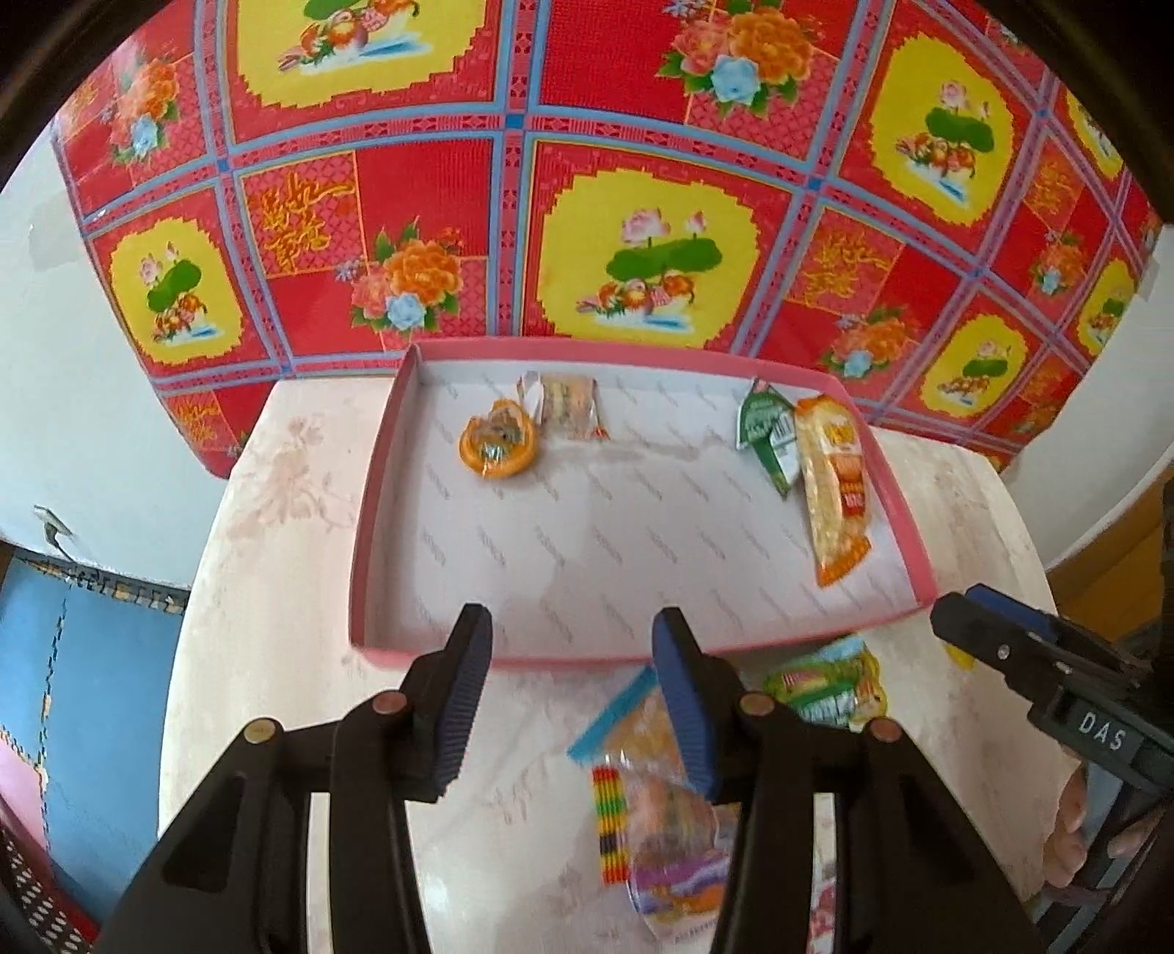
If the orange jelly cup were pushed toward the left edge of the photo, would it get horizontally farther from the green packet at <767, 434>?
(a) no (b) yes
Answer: (b) yes
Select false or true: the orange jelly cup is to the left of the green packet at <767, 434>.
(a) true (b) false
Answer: (a) true
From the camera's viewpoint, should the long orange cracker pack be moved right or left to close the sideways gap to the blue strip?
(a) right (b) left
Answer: (b) left
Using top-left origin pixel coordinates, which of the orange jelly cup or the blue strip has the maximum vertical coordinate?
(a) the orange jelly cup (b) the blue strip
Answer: (b) the blue strip
